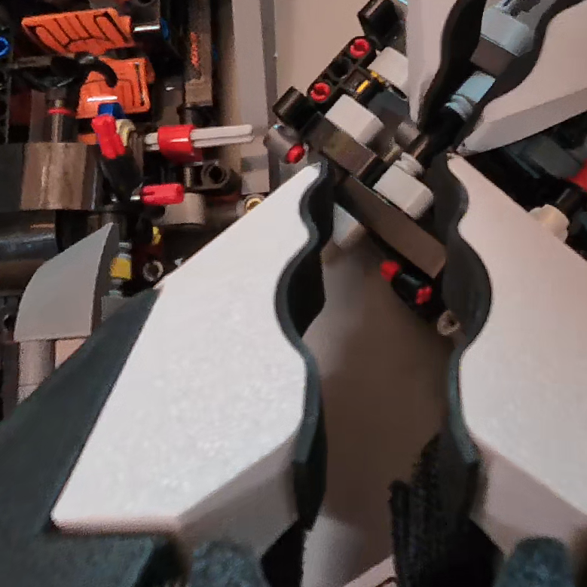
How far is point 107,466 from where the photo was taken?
0.074 meters

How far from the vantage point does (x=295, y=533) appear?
16.5 cm

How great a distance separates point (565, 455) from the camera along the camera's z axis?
0.221 feet

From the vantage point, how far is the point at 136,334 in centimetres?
9.1

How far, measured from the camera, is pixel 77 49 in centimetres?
16.4

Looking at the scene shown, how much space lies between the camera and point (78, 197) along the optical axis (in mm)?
143
